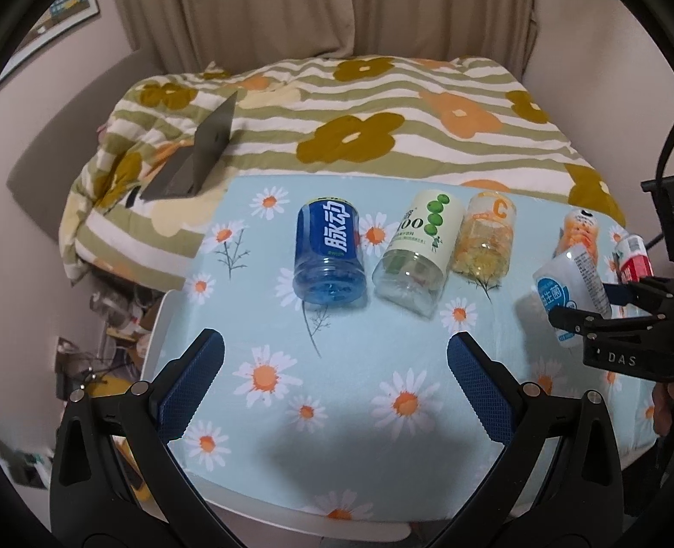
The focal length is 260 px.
<question>Which is closest to the camera between the surface at <244, 178> and the surface at <532, 284>? Answer in JSON.</question>
<answer>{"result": "surface at <532, 284>"}</answer>
<question>Depth comparison between the surface at <455, 218> and the surface at <283, 215>: which is farther? Answer in JSON.</question>
<answer>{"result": "surface at <283, 215>"}</answer>
<question>Work out how far the surface at <220, 150> is from the camera's viewpoint. I need it in cm. Answer in JSON.</question>
<answer>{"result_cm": 70.6}</answer>
<question>Checking: how far is the surface at <195, 438> from my camera right now? I need it in cm. Answer in JSON.</question>
<answer>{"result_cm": 20.6}</answer>
<question>how far away is the surface at <261, 467> from the camera in this shot
I need it in cm. Answer in JSON.</question>
<answer>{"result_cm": 19.3}</answer>
